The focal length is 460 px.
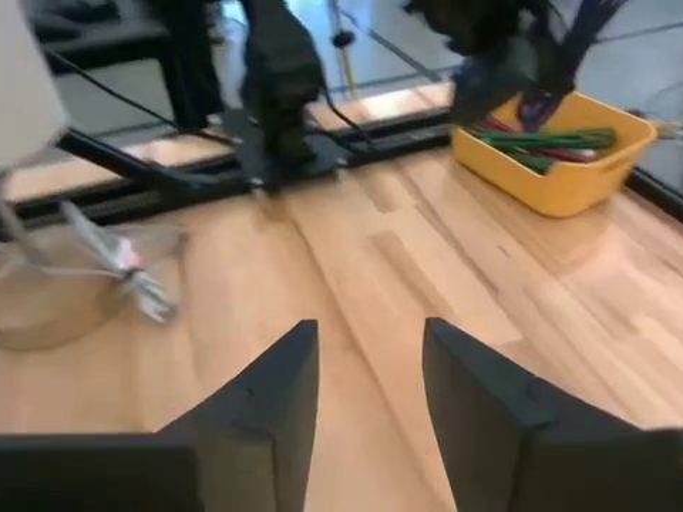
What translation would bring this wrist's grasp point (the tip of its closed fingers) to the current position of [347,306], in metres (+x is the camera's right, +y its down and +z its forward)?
(-0.002, 0.028, 0.320)

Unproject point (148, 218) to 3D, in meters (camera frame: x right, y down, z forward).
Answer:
(-0.225, -0.044, 0.533)

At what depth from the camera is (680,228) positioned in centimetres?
50.0

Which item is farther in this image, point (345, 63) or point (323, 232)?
point (345, 63)

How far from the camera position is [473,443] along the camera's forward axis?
80mm

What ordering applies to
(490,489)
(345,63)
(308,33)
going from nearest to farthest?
(490,489), (308,33), (345,63)

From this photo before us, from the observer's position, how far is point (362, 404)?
35.8cm

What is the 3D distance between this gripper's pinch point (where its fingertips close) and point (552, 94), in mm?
325

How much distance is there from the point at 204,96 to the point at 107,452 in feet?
3.433

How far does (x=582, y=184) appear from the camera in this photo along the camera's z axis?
476 mm

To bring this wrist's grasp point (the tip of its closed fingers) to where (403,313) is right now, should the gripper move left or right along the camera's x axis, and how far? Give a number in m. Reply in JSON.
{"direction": "right", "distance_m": 0.048}

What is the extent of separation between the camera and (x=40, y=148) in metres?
0.320

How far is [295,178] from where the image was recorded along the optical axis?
21.86 inches

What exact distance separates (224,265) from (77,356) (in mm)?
155

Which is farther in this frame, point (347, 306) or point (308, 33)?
point (308, 33)

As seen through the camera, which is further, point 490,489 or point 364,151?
point 364,151

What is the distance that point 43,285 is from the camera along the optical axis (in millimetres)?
414

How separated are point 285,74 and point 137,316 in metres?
0.282

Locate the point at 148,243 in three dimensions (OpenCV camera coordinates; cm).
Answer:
(-19.9, -1.2, 47.2)

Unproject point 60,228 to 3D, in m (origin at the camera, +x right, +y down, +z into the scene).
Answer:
(-0.284, -0.028, 0.458)

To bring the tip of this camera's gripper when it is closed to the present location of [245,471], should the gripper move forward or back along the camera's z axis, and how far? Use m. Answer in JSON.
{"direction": "back", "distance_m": 0.067}

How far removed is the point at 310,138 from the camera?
1.977 ft

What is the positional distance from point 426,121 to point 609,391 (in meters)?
0.424

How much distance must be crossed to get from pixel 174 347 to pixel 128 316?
64 millimetres

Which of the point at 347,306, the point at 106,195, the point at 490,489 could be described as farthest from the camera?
the point at 106,195

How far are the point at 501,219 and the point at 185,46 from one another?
71.6 cm

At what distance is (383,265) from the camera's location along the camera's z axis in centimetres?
46.8
